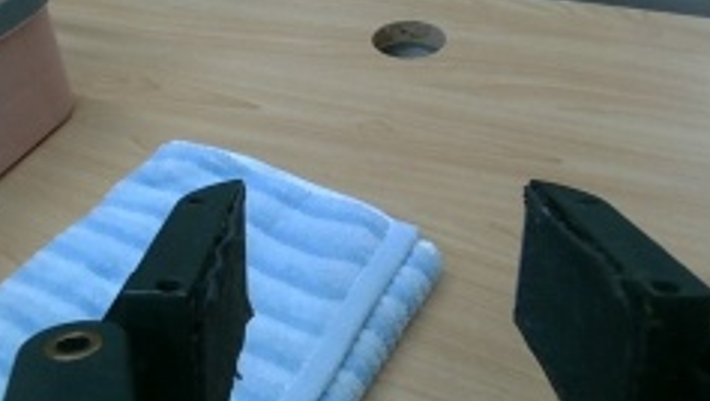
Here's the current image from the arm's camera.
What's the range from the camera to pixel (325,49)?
43.3cm
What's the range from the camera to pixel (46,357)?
6.4cm
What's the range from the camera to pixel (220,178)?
31.4cm
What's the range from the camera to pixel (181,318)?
7.0cm
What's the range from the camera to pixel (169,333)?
7.1cm
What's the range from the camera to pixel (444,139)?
35.9cm
